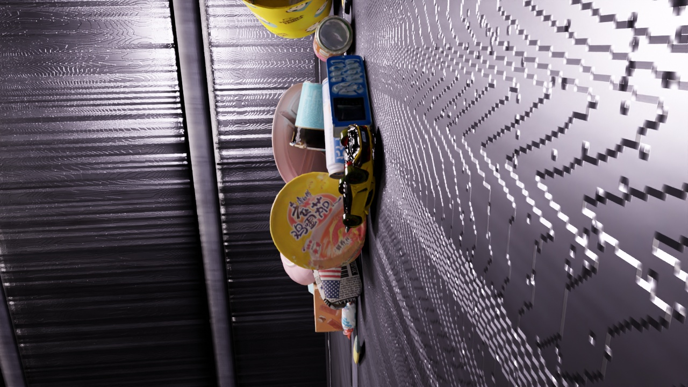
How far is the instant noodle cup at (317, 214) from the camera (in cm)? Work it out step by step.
Edge pixels: (317, 171), (317, 269)
Real size across the view ≈ 14.6 cm
Size in the image = 269 − 171 = 98 px
Focal length ≈ 490 px
Distance = focal length × real size / size in the image = 490 × 14.6 / 98 = 73.0 cm
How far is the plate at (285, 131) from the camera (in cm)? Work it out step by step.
Edge pixels: (293, 84), (320, 171)
Real size across the view ≈ 19.1 cm
Size in the image = √((320 − 293)² + (171 − 84)²) = 91 px
Distance = focal length × real size / size in the image = 490 × 19.1 / 91 = 102.8 cm
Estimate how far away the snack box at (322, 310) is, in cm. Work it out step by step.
Edge pixels: (315, 284), (318, 332)
Real size across the view ≈ 9.9 cm
Size in the image = √((318 − 315)² + (332 − 284)²) = 48 px
Distance = focal length × real size / size in the image = 490 × 9.9 / 48 = 101.1 cm
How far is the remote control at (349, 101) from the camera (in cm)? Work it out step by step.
Edge pixels: (328, 58), (338, 136)
Real size across the view ≈ 9.8 cm
Size in the image = √((338 − 328)² + (136 − 58)²) = 79 px
Distance = focal length × real size / size in the image = 490 × 9.8 / 79 = 60.8 cm
